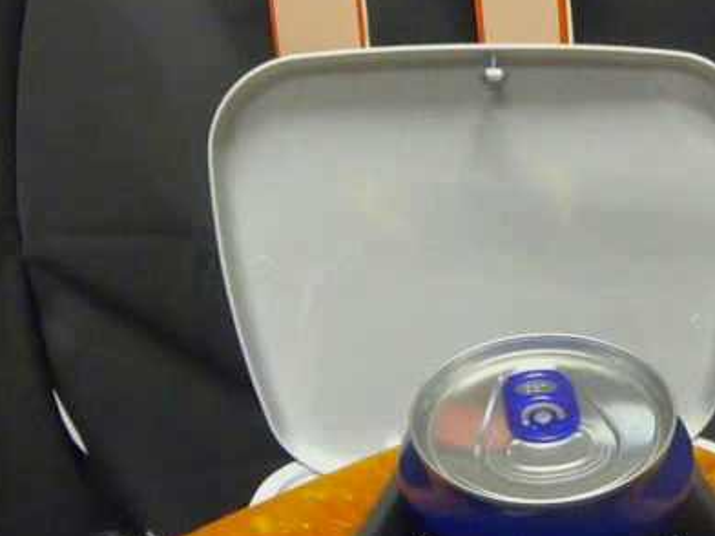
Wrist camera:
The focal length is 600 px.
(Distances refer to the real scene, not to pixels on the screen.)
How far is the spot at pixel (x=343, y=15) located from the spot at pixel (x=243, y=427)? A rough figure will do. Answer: 55 centimeters
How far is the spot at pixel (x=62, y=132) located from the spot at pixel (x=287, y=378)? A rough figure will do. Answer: 55 centimeters
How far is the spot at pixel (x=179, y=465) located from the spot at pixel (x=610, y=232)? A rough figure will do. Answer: 74 centimeters
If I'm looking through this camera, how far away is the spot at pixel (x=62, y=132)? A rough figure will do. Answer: 64 centimeters
